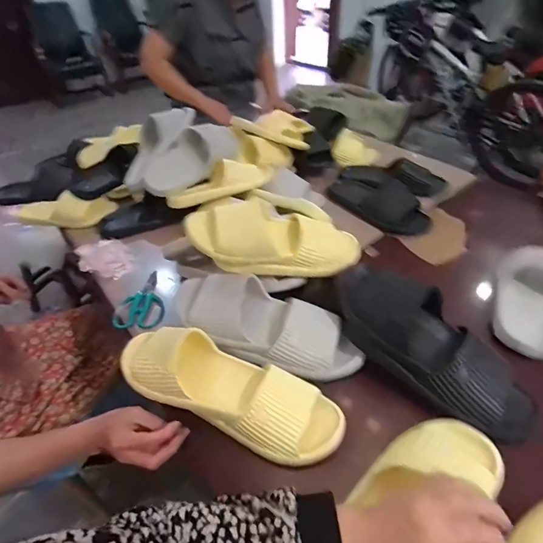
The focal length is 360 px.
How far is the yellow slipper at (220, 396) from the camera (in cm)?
49.8
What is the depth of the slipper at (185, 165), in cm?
85.8
